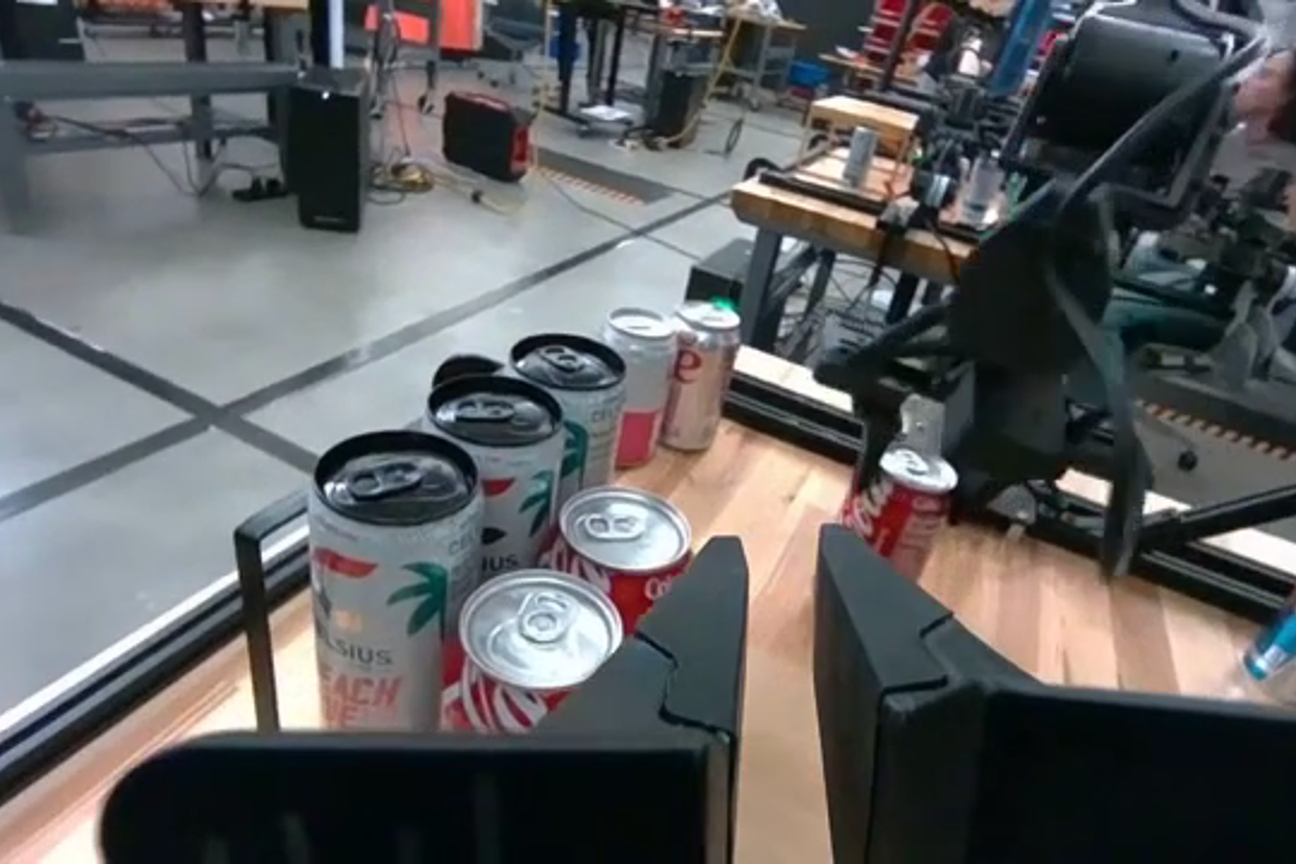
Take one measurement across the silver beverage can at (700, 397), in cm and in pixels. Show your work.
True size ≈ 12.8 cm
Endpoints: (694, 449), (711, 304)
Apparent size = √((711 - 694)² + (449 - 304)²) = 146 px
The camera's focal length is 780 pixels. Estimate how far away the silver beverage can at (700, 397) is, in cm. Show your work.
Distance from the camera = focal length · true size / apparent size = 780 · 12.8 / 146 = 68.4 cm
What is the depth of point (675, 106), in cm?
537.7
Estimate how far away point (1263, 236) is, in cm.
149.5
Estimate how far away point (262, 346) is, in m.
2.34
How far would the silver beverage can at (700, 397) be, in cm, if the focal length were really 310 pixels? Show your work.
Distance from the camera = focal length · true size / apparent size = 310 · 12.8 / 146 = 27.2 cm
